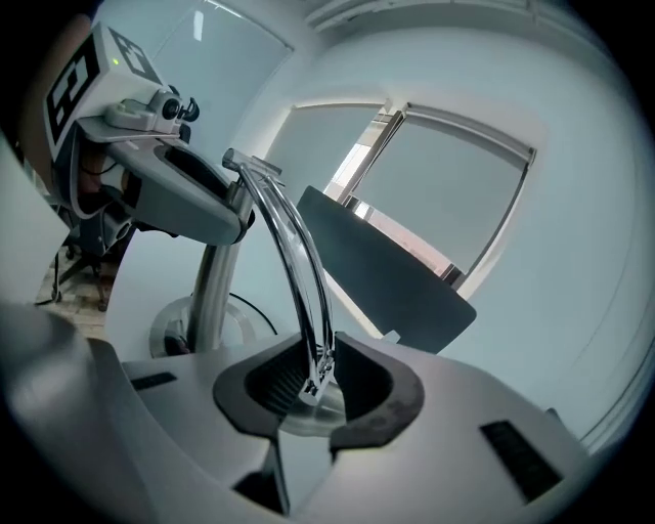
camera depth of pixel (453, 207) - 54.2 centimeters
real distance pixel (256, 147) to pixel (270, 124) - 33.0 centimeters
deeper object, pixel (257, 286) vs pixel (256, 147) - Pixel (256, 147)
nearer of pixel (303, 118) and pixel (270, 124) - Pixel (303, 118)
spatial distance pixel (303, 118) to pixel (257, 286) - 165.5 centimeters
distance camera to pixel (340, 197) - 91.1 centimeters
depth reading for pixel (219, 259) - 10.7 centimeters
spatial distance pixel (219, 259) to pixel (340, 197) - 90.7 centimeters
